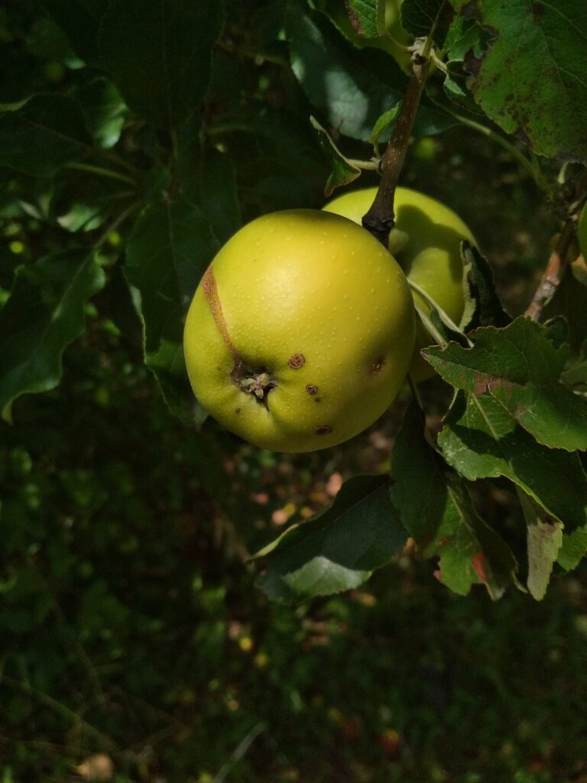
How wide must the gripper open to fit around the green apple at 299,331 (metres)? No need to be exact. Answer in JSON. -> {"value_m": 0.07}
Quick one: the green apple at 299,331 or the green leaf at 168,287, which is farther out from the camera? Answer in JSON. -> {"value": "green leaf"}
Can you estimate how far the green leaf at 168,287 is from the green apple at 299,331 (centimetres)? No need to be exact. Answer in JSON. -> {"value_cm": 8}
